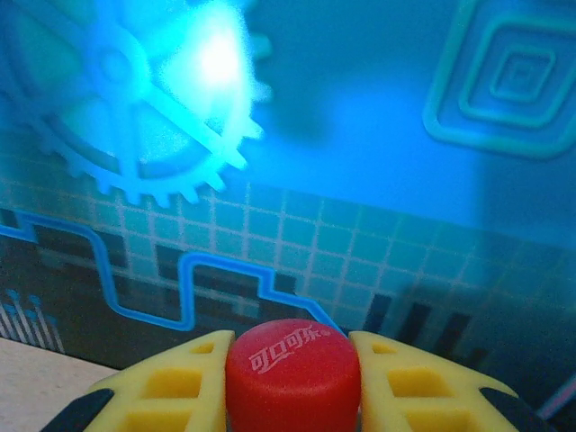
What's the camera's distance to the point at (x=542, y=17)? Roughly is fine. 23cm
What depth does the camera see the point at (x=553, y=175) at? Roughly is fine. 28cm
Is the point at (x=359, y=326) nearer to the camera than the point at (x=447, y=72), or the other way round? The point at (x=447, y=72)
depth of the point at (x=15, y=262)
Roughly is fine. 49cm
